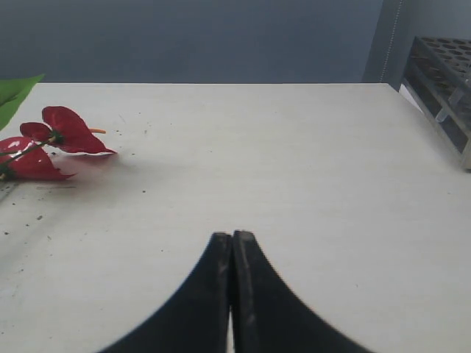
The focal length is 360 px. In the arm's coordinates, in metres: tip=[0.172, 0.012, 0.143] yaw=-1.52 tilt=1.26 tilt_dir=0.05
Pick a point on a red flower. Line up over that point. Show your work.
Red flower: pixel (69, 135)
Where the gripper would land: below the image
Gap right in the image ≈ -0.183 m
Gap up in the image ≈ 0.273 m
Image right, in the arm's axes = (cos(yaw), sin(yaw)) = (cos(-1.52), sin(-1.52)) = (0.051, -0.999)
Image up, in the arm's axes = (-sin(yaw), cos(yaw)) = (0.999, 0.051)
Move = gap right × image right + gap up × image up = -0.183 × (0.051, -0.999) + 0.273 × (0.999, 0.051) = (0.263, 0.197) m
Goal = tip + move = (0.172, 0.012) + (0.263, 0.197) = (0.435, 0.209) m
Length of the move = √(0.263² + 0.197²) = 0.329 m
Lined up to begin with (within 0.02 m)? 0.329 ≥ 0.02, so no
